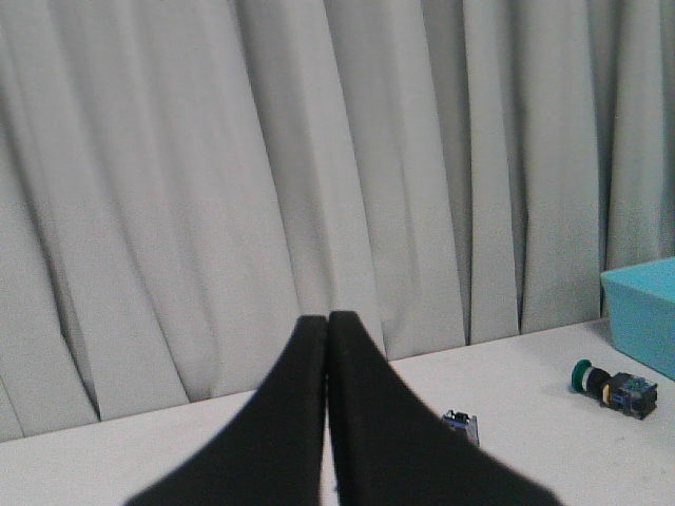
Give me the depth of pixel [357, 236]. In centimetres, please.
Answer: 66.5 centimetres
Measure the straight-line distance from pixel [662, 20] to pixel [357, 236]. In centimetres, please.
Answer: 48.1 centimetres
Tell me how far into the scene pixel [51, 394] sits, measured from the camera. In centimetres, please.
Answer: 64.8 centimetres
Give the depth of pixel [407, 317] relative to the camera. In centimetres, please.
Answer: 72.6 centimetres
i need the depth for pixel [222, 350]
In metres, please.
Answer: 0.684 metres
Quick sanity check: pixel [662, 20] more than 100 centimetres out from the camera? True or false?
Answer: False
